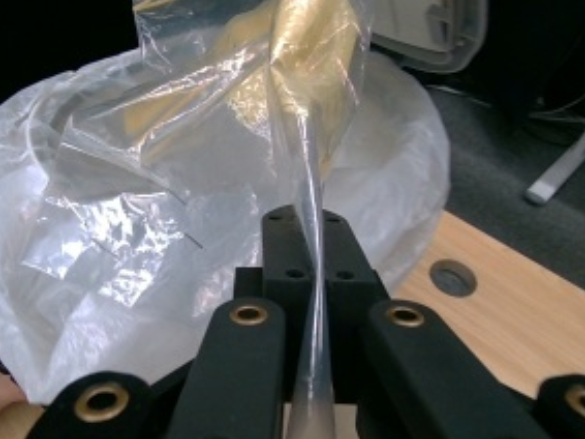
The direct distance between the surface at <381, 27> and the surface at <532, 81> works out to 5 feet.
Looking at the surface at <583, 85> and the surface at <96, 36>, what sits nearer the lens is the surface at <96, 36>.
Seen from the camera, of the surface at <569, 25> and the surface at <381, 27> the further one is the surface at <569, 25>.
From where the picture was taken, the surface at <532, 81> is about 5 feet away.
